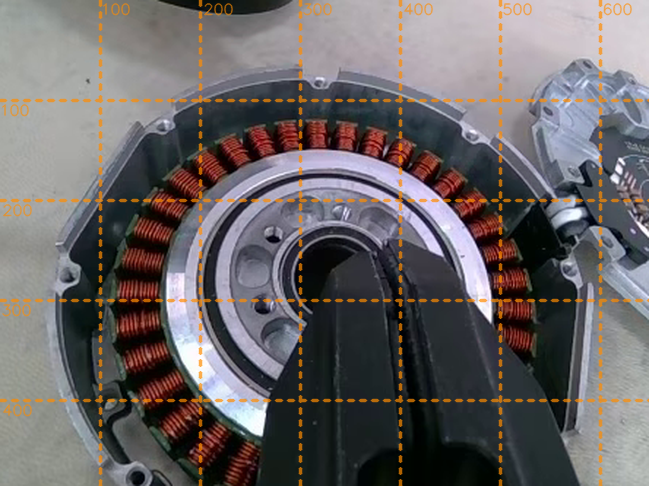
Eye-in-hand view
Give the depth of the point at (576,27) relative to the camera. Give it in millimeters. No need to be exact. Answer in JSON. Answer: {"answer_mm": 203}
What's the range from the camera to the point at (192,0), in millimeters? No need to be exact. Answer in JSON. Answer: {"answer_mm": 145}
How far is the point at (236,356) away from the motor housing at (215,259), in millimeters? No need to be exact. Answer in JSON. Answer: {"answer_mm": 19}
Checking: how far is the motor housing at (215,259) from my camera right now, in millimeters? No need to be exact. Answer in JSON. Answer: {"answer_mm": 110}
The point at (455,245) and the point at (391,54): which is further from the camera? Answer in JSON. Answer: {"answer": "point at (391,54)"}
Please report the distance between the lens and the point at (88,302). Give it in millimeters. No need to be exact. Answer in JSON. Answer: {"answer_mm": 105}
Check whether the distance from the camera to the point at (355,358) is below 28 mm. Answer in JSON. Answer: {"answer": false}
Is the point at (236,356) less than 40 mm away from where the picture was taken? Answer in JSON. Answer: {"answer": false}
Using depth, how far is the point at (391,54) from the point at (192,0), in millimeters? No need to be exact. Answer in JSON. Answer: {"answer_mm": 62}
